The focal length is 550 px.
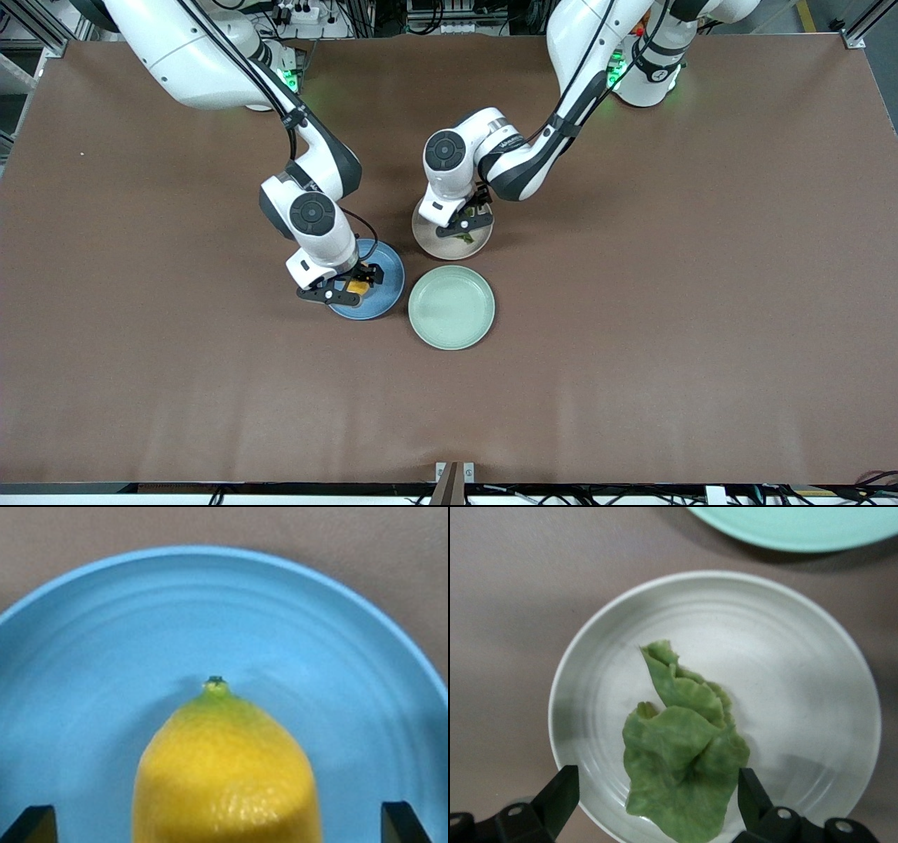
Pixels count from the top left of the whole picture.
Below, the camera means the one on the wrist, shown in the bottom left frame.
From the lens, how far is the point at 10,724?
19.3 centimetres

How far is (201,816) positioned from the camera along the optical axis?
15.2 cm

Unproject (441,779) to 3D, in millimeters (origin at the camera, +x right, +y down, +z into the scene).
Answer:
(80, 38, 202)

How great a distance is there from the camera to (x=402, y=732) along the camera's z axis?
0.202 meters

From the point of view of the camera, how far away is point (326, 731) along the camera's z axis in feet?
0.667

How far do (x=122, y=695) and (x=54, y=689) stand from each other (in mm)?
23

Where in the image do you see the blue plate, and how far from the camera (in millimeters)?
(12, 708), 192 millimeters

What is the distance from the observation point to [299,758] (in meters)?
0.169

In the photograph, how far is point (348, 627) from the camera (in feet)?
0.629

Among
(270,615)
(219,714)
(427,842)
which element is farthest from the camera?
(270,615)

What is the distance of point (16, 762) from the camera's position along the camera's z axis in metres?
0.197

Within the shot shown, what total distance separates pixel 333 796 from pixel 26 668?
4.64 inches

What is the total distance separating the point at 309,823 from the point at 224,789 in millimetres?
29

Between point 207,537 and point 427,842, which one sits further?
point 207,537

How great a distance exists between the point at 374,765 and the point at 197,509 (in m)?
0.114

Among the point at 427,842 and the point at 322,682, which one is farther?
the point at 322,682

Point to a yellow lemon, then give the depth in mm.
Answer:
(225,816), 151 mm

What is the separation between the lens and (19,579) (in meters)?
0.198

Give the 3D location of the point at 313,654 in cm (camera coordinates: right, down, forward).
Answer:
(3.2, -0.8, 19.6)
